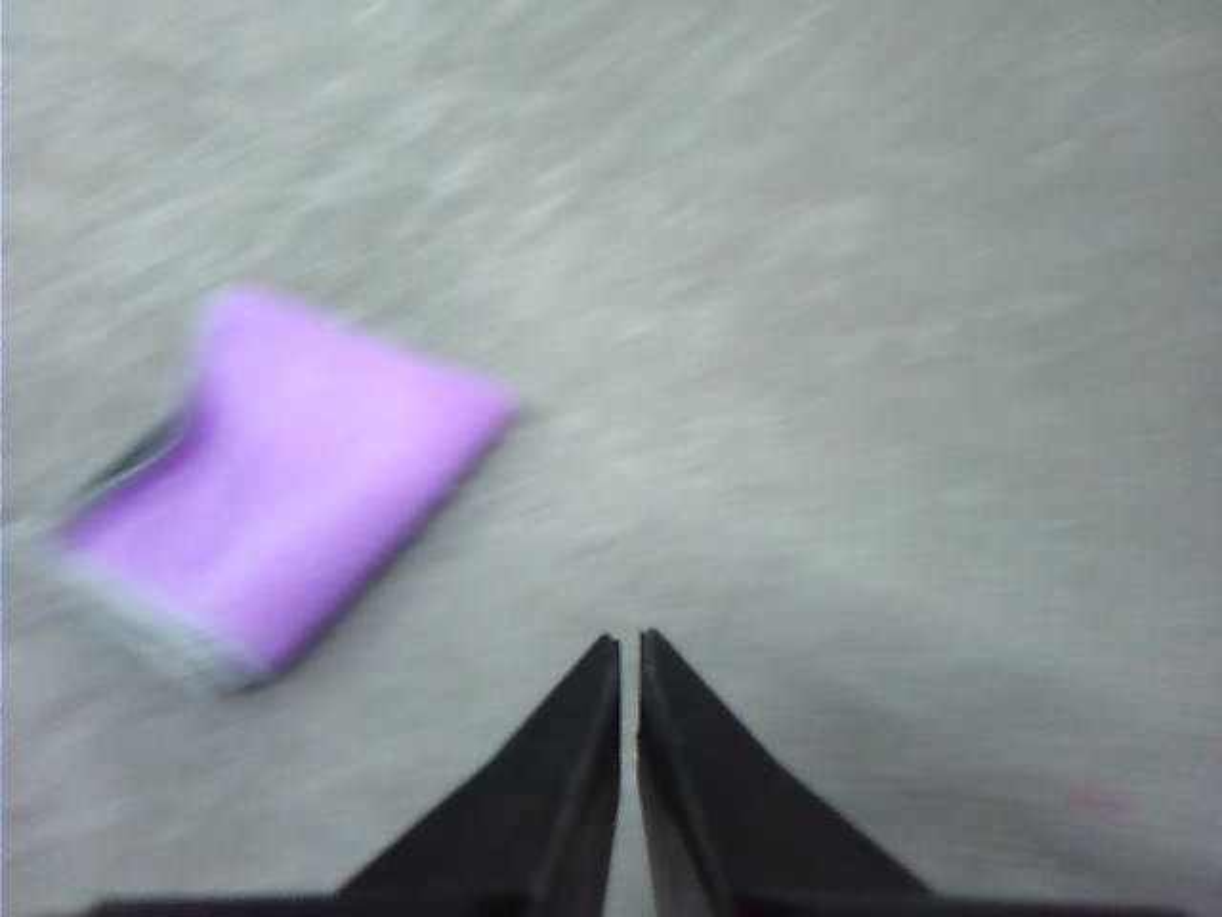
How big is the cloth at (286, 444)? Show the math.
True size ≈ 13.4 cm
Endpoints: (125, 633), (380, 336)
Size in the image = sqrt((380 - 125)^2 + (633 - 336)^2) = 391 px
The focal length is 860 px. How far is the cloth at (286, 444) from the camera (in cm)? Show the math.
Distance = focal length * true size / size in the image = 860 * 13.4 / 391 = 29.5 cm
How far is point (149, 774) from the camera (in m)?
0.258
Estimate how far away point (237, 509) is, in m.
0.305
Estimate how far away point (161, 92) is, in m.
0.531
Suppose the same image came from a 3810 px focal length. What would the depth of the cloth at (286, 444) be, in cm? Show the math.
Distance = focal length * true size / size in the image = 3810 * 13.4 / 391 = 130.6 cm
